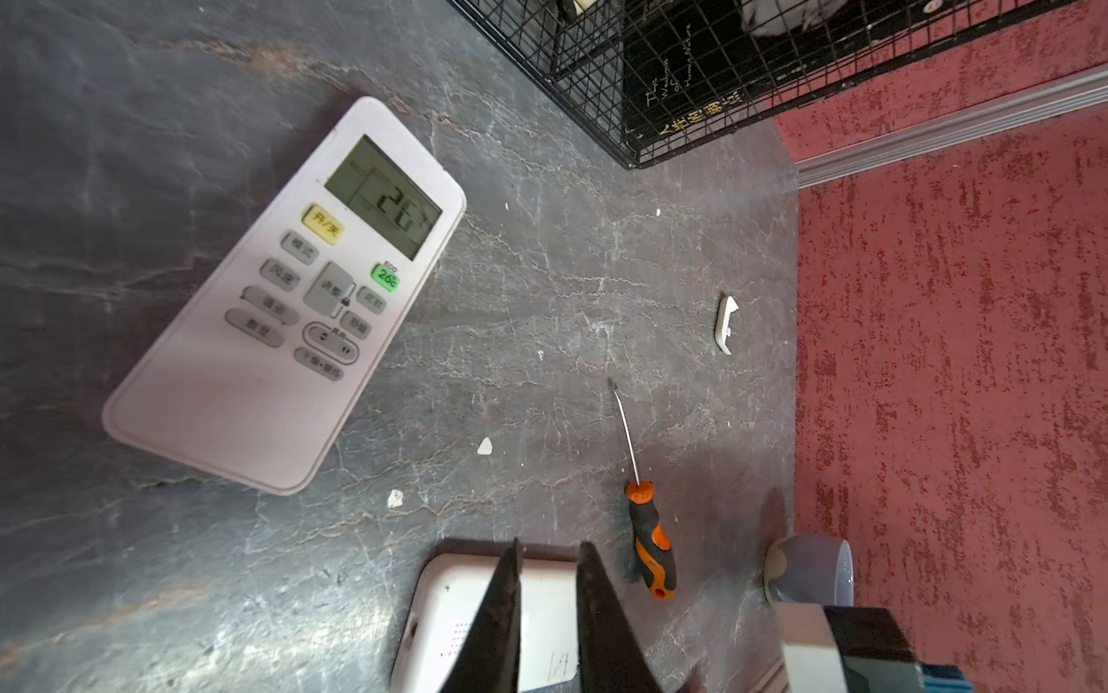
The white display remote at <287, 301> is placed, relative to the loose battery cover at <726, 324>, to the left in this shot.
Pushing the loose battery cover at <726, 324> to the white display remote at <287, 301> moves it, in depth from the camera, closer
